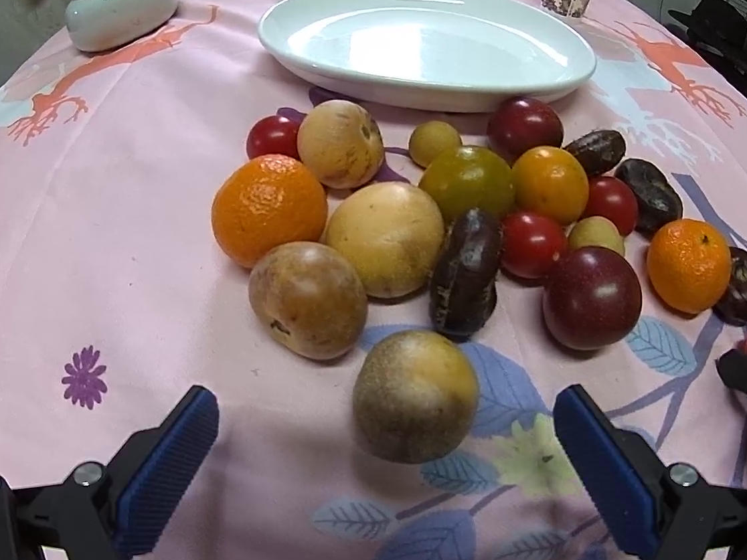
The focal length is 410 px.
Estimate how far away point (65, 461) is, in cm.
10.6
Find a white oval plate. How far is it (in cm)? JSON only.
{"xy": [427, 46], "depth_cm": 29.0}
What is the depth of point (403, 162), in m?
0.208
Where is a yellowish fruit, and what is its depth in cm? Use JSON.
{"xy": [386, 230], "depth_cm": 14.4}
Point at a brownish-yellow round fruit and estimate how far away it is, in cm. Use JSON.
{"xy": [308, 296], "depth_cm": 12.0}
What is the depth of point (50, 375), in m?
0.126
